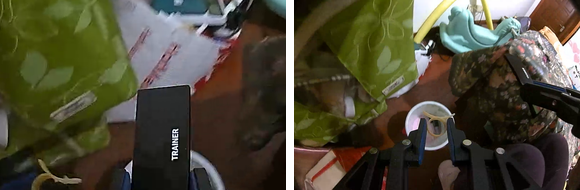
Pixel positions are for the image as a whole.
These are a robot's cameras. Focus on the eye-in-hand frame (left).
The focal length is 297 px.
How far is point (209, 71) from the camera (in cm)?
70.2
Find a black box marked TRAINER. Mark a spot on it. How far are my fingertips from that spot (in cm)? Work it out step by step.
Where the fingertips would meet: pixel (157, 187), depth ~ 12.9 cm
Black box marked TRAINER: pixel (164, 154), depth ~ 12.0 cm
Forward = object depth - fingertip depth = 12.0 - 12.9 = -0.9 cm
Right of the fingertips ~ 0.3 cm
Down from the fingertips ~ -1.7 cm
Distance = sqrt(forward**2 + right**2 + down**2) = sqrt((-0.9)**2 + 0.3**2 + (-1.7)**2) = 1.9 cm
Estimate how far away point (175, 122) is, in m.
0.124
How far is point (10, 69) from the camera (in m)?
0.265
